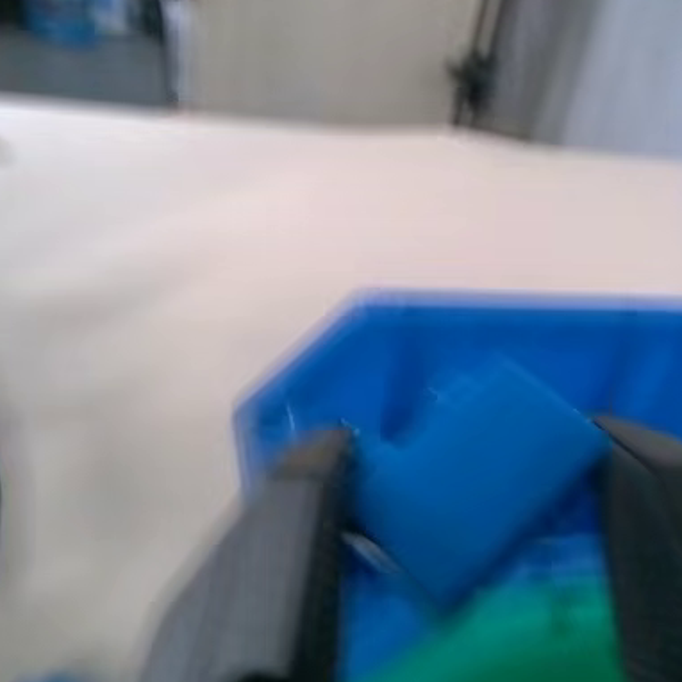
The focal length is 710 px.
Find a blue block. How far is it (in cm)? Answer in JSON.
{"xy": [499, 450], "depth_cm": 9.0}
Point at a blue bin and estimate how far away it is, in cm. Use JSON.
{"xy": [654, 365], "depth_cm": 28.6}
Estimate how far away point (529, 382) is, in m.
0.093
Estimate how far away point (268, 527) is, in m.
0.069
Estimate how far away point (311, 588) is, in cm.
6.4
